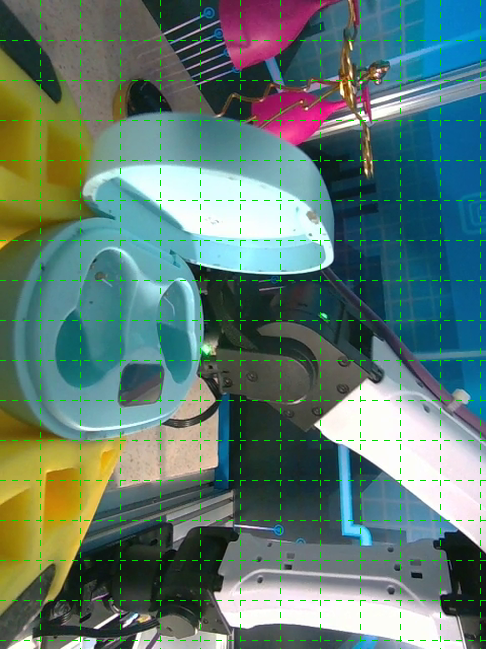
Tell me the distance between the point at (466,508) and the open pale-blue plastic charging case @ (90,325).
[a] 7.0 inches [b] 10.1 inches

[b] 10.1 inches

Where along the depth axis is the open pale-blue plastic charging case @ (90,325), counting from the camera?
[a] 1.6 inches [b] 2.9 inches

[b] 2.9 inches

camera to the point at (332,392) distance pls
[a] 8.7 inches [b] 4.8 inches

[a] 8.7 inches

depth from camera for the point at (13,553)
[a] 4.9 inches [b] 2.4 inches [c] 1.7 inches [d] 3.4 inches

[b] 2.4 inches

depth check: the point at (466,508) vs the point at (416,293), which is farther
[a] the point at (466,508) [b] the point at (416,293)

[b] the point at (416,293)

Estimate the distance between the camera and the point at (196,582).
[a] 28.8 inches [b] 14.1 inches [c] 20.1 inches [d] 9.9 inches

[b] 14.1 inches

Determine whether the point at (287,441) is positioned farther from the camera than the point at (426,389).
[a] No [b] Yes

[b] Yes

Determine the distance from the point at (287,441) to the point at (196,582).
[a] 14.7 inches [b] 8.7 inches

[a] 14.7 inches

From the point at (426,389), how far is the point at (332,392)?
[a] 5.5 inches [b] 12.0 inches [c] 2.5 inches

[c] 2.5 inches

